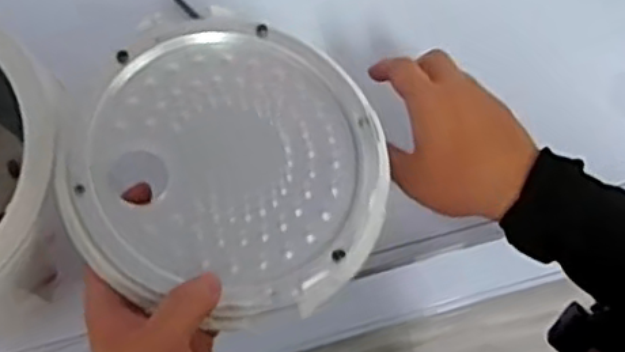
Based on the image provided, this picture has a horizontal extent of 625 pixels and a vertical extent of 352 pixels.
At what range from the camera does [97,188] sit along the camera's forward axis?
1.586 ft

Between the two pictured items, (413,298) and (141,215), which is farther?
(413,298)

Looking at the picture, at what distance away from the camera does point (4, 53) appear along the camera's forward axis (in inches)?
20.24

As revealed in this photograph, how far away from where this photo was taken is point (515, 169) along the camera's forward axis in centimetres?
52.1

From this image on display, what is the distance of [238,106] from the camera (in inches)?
20.52

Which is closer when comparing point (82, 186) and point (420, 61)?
point (82, 186)

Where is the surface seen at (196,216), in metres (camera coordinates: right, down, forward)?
(-0.069, 0.024, 0.493)

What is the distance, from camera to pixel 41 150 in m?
0.501

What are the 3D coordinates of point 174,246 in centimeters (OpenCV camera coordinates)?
(-8.0, 4.1, 48.6)

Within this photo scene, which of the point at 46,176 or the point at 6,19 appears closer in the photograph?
the point at 46,176

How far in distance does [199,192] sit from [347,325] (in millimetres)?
1073

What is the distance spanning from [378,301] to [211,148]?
41.63 inches

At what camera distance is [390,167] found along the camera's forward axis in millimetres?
550

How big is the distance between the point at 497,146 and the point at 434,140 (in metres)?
0.041

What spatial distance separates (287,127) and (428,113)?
97mm

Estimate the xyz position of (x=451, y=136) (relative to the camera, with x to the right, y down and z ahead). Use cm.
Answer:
(9.1, -2.6, 54.0)

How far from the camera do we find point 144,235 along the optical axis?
484 millimetres

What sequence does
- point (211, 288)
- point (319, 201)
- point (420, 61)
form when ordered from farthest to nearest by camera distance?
point (420, 61) > point (319, 201) > point (211, 288)

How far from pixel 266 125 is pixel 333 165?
4.9 cm

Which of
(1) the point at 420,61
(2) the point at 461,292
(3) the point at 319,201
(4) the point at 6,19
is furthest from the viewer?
(2) the point at 461,292

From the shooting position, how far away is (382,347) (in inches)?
60.31

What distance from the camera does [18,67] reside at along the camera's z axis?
514 millimetres

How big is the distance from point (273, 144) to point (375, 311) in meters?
1.050
